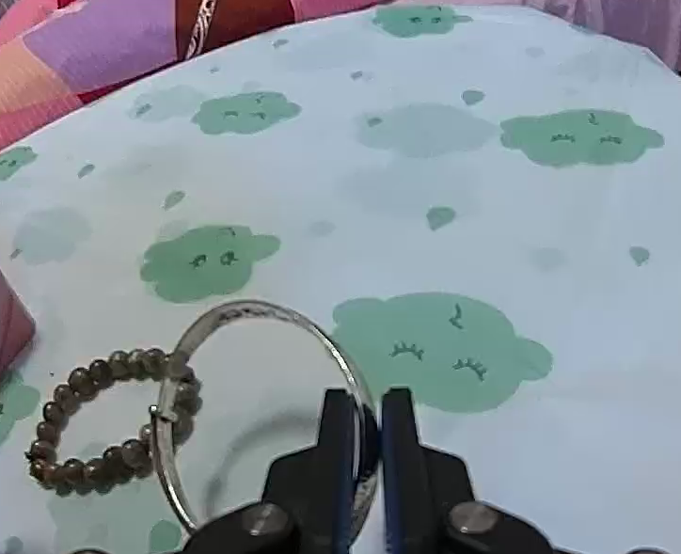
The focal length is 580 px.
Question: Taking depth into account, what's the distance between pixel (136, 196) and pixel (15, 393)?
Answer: 12.4 cm

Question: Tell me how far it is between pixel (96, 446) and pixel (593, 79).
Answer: 27.3 cm

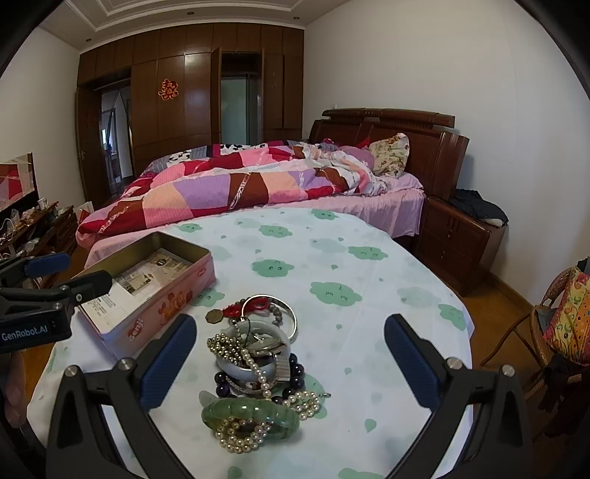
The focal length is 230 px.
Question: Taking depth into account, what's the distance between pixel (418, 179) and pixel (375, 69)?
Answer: 137.1 cm

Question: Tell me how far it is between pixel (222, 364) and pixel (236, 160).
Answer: 120.9 cm

